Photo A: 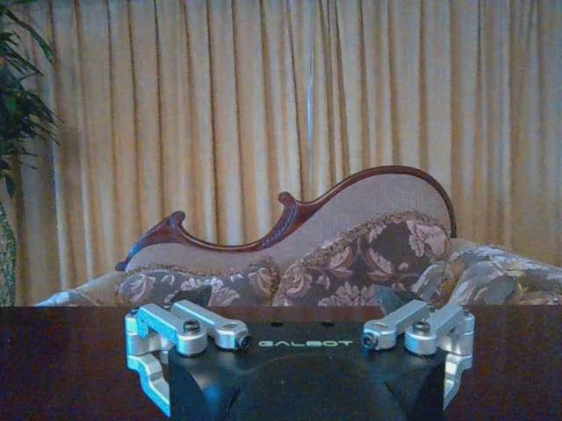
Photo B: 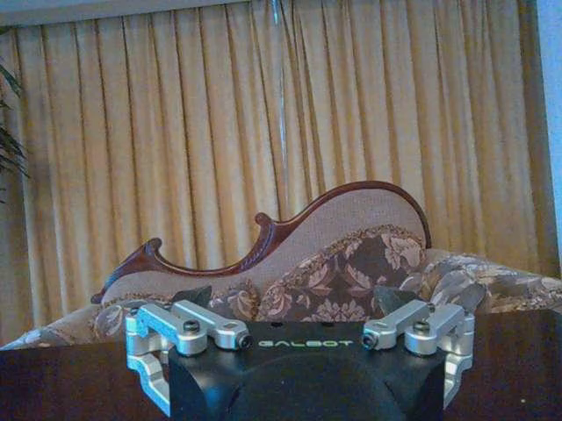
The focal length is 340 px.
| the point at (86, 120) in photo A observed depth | 2.32 m |
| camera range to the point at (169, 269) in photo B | 1.74 m |
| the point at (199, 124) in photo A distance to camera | 2.25 m |
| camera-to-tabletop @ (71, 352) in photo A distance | 0.43 m |
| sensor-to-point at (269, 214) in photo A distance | 2.27 m |
